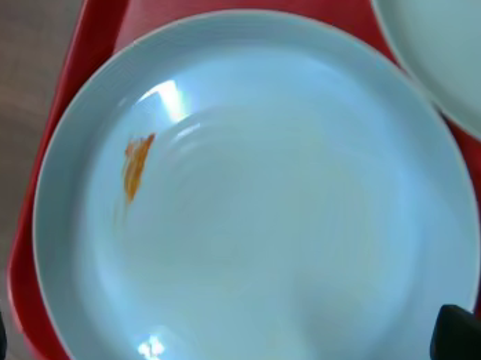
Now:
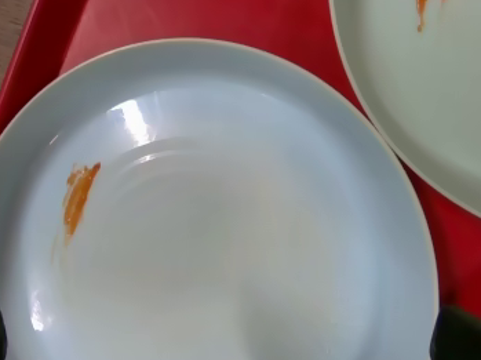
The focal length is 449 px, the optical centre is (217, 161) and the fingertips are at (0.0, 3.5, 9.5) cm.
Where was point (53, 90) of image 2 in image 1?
[108, 69]
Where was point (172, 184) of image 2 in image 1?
[220, 148]
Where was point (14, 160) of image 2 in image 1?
[75, 139]
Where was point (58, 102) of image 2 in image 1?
[113, 81]
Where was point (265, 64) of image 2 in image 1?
[303, 28]
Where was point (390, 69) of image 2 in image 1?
[426, 25]
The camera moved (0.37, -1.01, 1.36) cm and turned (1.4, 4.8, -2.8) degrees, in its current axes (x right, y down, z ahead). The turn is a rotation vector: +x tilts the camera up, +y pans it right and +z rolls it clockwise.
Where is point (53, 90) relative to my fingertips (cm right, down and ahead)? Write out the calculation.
Match in image 1: (108, 69)
Lens distortion: small
With the camera's turn undone = (108, 69) rotated by (-1.4, -4.8, 2.8) degrees = (72, 72)
Shift in x = 72 - 53 = 19 px
Pixels from centre = 72 - 217 = -145 px
Depth = (focal length * move right - pixels from centre * move ahead) / shift = (449 * 0.37 - (-145) * 1.36) / 19 = (166.13 - (-197.2)) / 19 = 363.33 / 19 = 19.1 cm
Right of the camera = (x - centre x) * depth / focal length = (53 - 217) * 19.1 / 449 = -7.0 cm
Down from the camera = (y - centre y) * depth / focal length = (90 - 161) * 19.1 / 449 = -3.0 cm
Offset = (right, down, depth) - fingertips = (-7.0, -3.0, 19.1) - (0.0, 3.5, 9.5) = (-7.0, -6.5, 9.6) cm
Between the fingers? no
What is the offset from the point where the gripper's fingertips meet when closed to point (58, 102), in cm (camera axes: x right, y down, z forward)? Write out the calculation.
Match in image 1: (113, 81)
Lens distortion: small
With the camera's turn undone = (113, 81) rotated by (-1.4, -4.8, 2.8) degrees = (77, 85)
Shift in x = 77 - 58 = 19 px
Pixels from centre = 77 - 217 = -140 px
Depth = (focal length * move right - pixels from centre * move ahead) / shift = (449 * 0.37 - (-140) * 1.36) / 19 = (166.13 - (-190.4)) / 19 = 356.53 / 19 = 18.8 cm
Right of the camera = (x - centre x) * depth / focal length = (58 - 217) * 18.8 / 449 = -6.7 cm
Down from the camera = (y - centre y) * depth / focal length = (102 - 161) * 18.8 / 449 = -2.5 cm
Offset = (right, down, depth) - fingertips = (-6.7, -2.5, 18.8) - (0.0, 3.5, 9.5) = (-6.7, -6.0, 9.3) cm
Between the fingers? no
